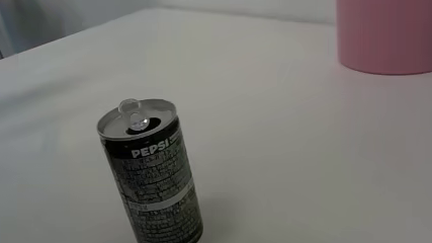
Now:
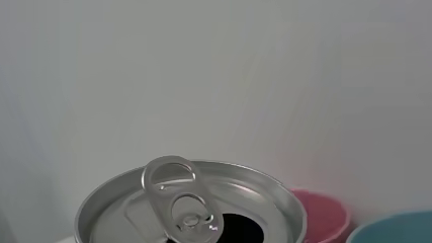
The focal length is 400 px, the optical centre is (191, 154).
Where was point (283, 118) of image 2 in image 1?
out of view
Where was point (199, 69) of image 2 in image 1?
out of view
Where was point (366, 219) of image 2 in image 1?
out of view
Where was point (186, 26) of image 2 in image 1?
out of view
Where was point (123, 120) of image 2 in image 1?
out of view
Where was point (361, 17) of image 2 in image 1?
out of view
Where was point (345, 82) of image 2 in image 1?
out of view
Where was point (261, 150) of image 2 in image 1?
out of view
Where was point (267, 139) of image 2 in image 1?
out of view
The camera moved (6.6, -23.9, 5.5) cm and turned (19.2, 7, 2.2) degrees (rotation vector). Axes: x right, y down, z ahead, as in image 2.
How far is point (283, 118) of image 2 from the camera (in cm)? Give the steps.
Same point in image 1: out of view, so can't triangulate
Depth by eye ≈ 51.2 cm
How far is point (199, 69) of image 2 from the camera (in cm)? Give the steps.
Same point in image 1: out of view, so can't triangulate
Depth by eye ≈ 58.3 cm
